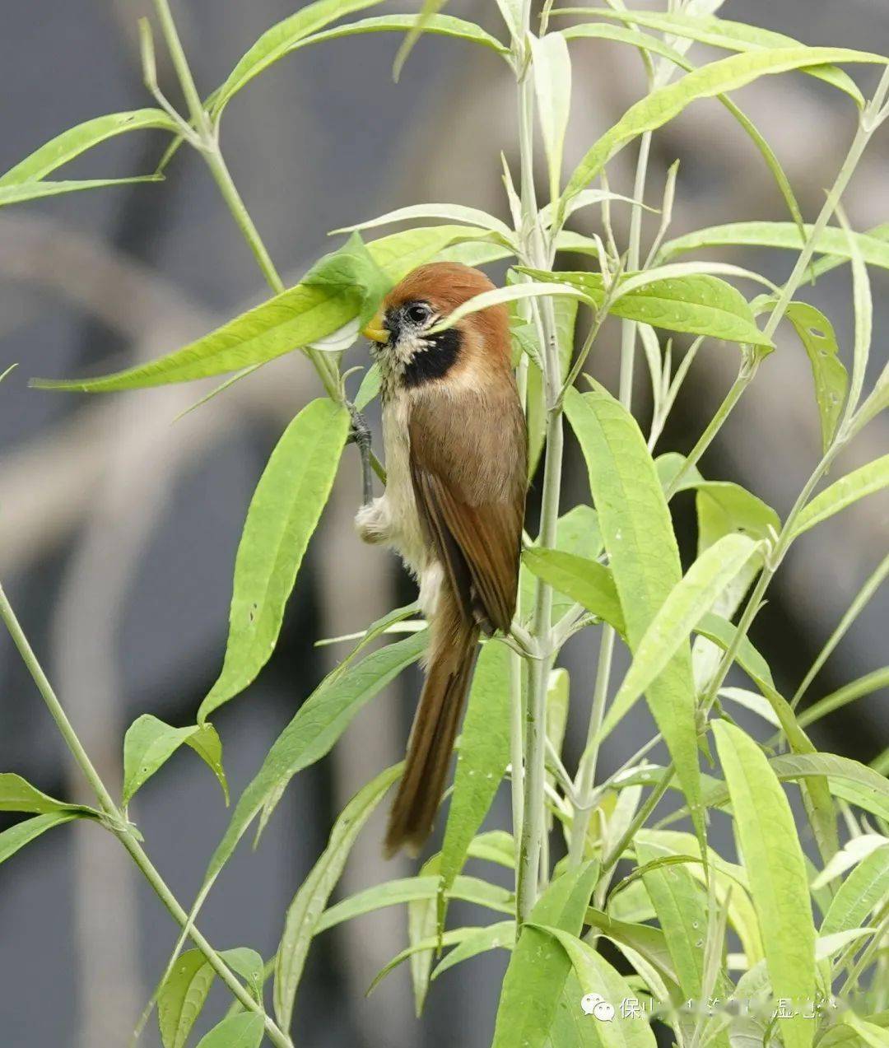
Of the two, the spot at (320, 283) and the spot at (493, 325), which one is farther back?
Probably the spot at (493, 325).
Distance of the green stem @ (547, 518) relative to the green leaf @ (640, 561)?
They're about 0.046 metres apart.
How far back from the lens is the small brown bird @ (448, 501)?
0.725 metres.
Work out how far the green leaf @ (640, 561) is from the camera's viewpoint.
Looks like 0.524 metres.
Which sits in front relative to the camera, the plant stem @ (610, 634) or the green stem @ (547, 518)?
The closer one is the green stem.
